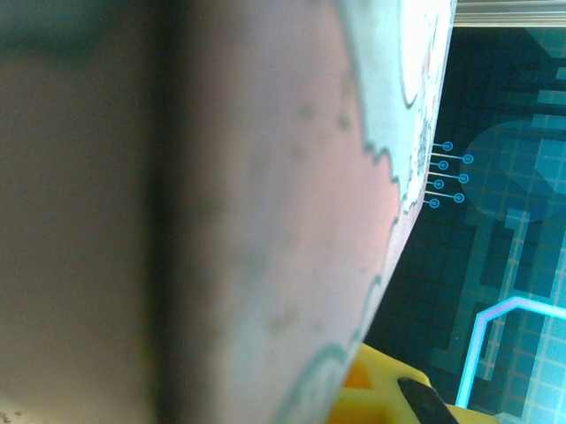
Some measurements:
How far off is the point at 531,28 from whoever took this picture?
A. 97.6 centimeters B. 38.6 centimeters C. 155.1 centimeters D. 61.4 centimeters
D. 61.4 centimeters
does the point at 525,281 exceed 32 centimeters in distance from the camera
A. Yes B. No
A. Yes
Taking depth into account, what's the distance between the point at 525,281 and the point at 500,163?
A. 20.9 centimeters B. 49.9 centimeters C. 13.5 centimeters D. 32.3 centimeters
A. 20.9 centimeters
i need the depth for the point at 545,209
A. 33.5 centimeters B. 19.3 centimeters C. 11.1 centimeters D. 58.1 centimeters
D. 58.1 centimeters
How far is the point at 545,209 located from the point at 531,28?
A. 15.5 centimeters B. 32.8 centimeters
B. 32.8 centimeters
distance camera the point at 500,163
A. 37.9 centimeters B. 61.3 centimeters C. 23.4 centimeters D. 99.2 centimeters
B. 61.3 centimeters
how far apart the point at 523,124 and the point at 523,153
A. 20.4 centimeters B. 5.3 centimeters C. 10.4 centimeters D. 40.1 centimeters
B. 5.3 centimeters
